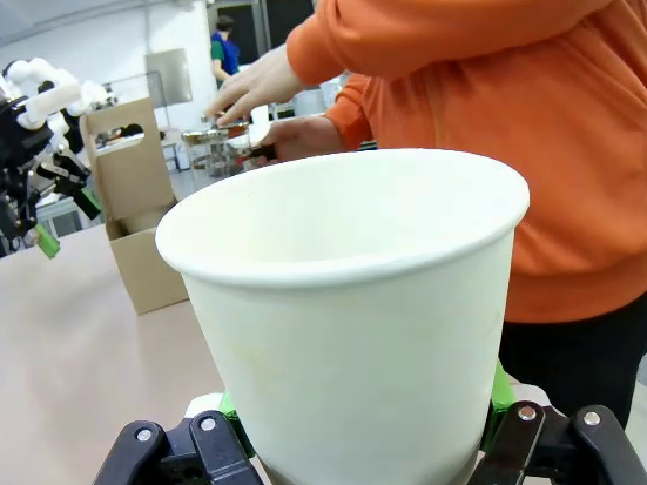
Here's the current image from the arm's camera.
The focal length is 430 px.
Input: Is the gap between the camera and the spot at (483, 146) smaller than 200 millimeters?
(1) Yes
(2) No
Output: 2
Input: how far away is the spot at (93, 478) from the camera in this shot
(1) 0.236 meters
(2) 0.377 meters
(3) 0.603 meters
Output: 1
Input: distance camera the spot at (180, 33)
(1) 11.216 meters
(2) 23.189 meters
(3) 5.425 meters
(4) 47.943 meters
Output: 3
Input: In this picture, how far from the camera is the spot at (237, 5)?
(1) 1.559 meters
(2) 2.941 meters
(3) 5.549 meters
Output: 3
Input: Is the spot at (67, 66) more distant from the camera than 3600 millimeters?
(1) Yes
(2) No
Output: 1
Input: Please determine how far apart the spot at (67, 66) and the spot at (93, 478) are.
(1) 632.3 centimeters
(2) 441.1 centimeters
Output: 1
